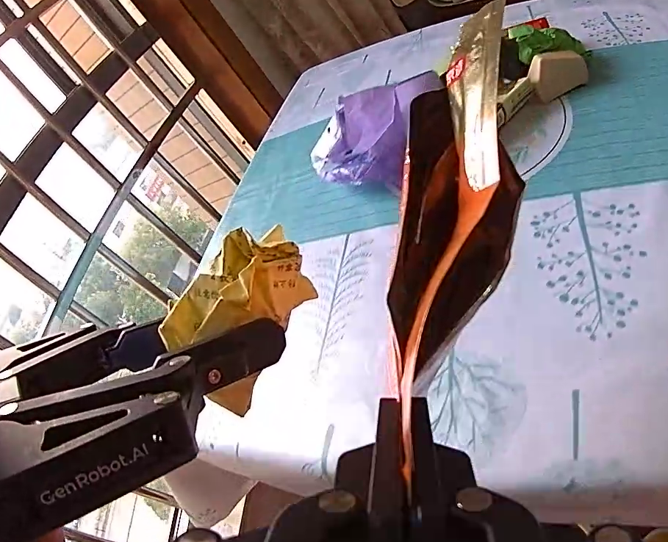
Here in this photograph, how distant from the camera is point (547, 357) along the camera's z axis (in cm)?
24.6

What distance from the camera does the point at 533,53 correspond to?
1.198 feet

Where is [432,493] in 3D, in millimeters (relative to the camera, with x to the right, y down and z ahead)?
(19, 45, 82)

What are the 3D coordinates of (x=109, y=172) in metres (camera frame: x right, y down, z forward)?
(-0.411, -0.179, 0.730)

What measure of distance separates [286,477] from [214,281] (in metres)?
0.213

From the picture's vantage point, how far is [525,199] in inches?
12.81

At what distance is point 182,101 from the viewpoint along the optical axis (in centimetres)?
88.9

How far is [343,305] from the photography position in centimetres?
36.6

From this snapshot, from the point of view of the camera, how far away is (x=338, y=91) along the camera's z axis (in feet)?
2.052

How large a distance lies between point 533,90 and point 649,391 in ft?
0.984

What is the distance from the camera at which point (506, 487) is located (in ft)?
0.707

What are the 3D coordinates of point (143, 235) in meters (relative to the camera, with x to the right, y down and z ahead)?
(-0.359, -0.069, 0.789)

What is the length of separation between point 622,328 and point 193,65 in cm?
98.7

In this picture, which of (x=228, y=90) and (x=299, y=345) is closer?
(x=299, y=345)

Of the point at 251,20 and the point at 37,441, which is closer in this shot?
the point at 37,441

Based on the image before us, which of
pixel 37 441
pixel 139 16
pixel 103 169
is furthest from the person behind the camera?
pixel 139 16

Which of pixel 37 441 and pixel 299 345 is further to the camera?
pixel 299 345

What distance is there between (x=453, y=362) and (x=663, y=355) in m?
0.136

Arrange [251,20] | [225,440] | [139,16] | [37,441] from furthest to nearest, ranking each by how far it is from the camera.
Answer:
[251,20], [139,16], [225,440], [37,441]

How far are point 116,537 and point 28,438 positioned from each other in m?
0.743

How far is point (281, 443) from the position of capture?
319mm

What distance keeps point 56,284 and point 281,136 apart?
42.5 cm

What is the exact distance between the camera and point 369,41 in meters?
1.066
